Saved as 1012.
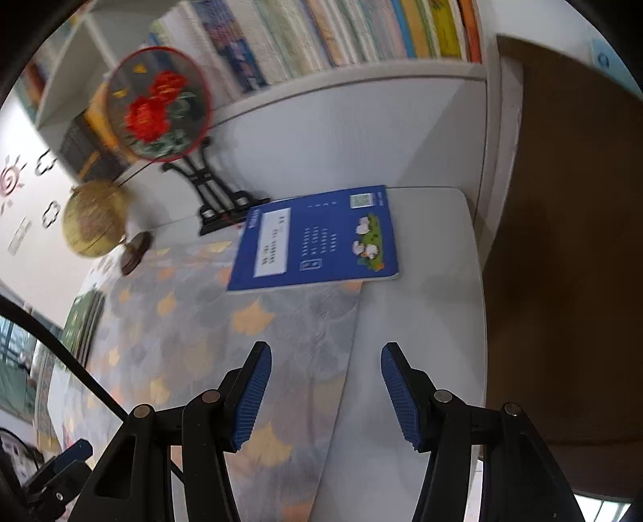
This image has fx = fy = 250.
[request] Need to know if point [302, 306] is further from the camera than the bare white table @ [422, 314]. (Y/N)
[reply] Y.
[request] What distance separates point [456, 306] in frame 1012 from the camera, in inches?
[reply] 8.5
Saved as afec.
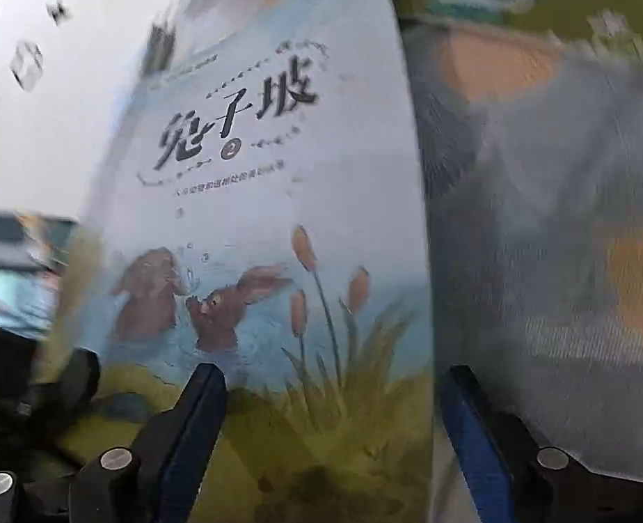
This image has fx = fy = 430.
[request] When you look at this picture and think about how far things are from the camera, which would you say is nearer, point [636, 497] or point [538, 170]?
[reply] point [636, 497]
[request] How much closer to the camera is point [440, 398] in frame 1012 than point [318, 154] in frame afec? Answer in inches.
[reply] 2.8
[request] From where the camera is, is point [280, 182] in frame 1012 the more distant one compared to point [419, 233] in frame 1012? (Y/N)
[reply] Y.
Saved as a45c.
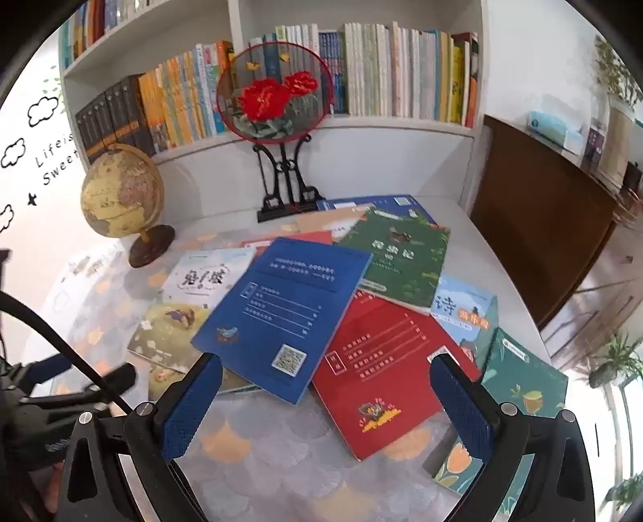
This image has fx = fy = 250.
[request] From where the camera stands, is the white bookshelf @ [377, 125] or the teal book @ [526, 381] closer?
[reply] teal book
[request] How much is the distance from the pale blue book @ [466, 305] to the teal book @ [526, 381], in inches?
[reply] 5.7
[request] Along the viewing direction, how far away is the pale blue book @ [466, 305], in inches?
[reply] 12.2
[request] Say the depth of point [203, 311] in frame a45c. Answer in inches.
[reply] 12.9
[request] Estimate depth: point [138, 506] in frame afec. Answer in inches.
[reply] 2.6
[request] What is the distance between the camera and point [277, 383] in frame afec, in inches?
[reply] 5.1
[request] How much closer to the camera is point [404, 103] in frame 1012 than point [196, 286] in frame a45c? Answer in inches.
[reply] 5.3
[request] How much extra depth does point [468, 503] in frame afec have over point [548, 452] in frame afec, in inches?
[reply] 1.1
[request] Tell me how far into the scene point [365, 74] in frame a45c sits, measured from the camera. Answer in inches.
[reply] 14.3
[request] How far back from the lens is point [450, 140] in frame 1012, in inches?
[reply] 10.1
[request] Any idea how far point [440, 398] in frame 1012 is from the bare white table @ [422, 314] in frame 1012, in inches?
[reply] 6.3
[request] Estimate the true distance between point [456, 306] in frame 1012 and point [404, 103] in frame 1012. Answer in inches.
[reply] 9.6
